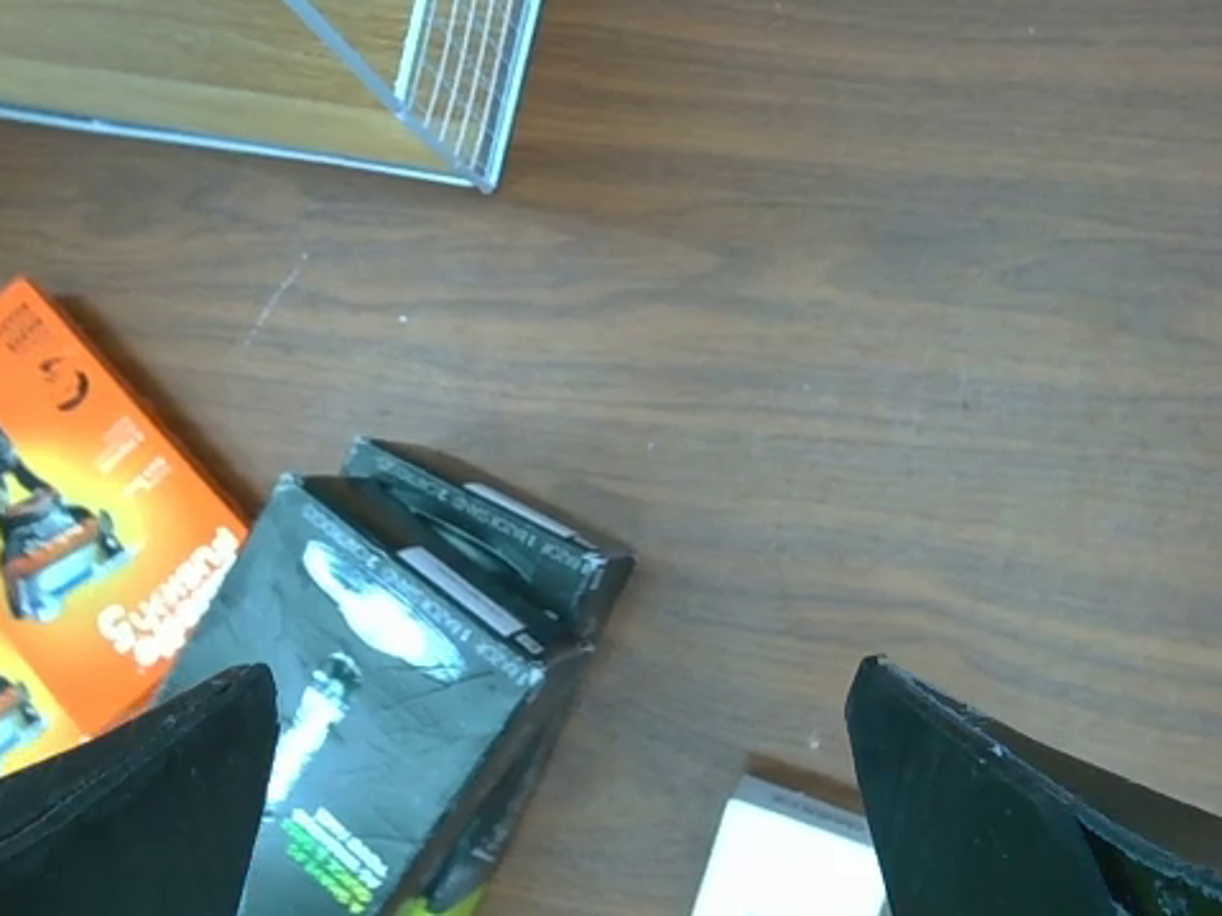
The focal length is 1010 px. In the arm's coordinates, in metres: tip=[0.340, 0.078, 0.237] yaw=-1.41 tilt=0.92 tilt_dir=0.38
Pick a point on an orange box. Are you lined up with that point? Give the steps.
Orange box: at (19, 447)
Spot straight below the gripper: (739, 622)
Offset right in the picture ≈ -0.287 m
Offset up in the picture ≈ 0.071 m
Picture right, in the arm's axes = (cos(yaw), sin(yaw)) = (cos(-1.41), sin(-1.41)) = (0.160, -0.987)
Picture up, in the arm's axes = (-sin(yaw), cos(yaw)) = (0.987, 0.160)
Move = offset right × picture right + offset up × picture up = -0.287 × (0.160, -0.987) + 0.071 × (0.987, 0.160) = (0.024, 0.295) m
Goal = tip + move = (0.340, 0.078) + (0.024, 0.295) = (0.364, 0.373) m
Length of the move = √(0.024² + 0.295²) = 0.296 m
Lined up (within 0.02 m)? 0.296 ≥ 0.02, so no
